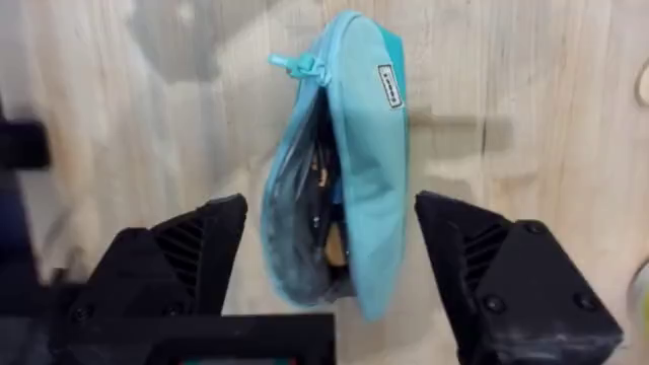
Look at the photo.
<question>distance from camera to the bag at column 357, row 132?
(1) 24.2 centimetres
(2) 40.1 centimetres
(3) 14.6 centimetres
(4) 8.8 centimetres</question>
<answer>1</answer>
<question>The spot at pixel column 368, row 228 and the spot at pixel column 258, row 150: how much farther off is the second one?
(1) 7.8 centimetres
(2) 15.5 centimetres
(3) 30.8 centimetres
(4) 61.0 centimetres</question>
<answer>1</answer>
<question>Find the depth of the spot at pixel column 327, row 251.
(1) 64.1 centimetres
(2) 32.2 centimetres
(3) 8.1 centimetres
(4) 16.2 centimetres</question>
<answer>2</answer>
<question>What is the true 3D distance from the bag at column 357, row 132 to the spot at pixel column 618, row 279?
(1) 10.7 centimetres
(2) 45.8 centimetres
(3) 17.4 centimetres
(4) 28.3 centimetres</question>
<answer>4</answer>
<question>What's the camera's distance to the spot at pixel column 255, row 291?
(1) 9.9 centimetres
(2) 37.1 centimetres
(3) 5.1 centimetres
(4) 19.2 centimetres</question>
<answer>2</answer>
<question>Measure how far the spot at pixel column 258, row 150 and the spot at pixel column 368, row 228 are from each other.
(1) 8.2 centimetres
(2) 13.6 centimetres</question>
<answer>2</answer>
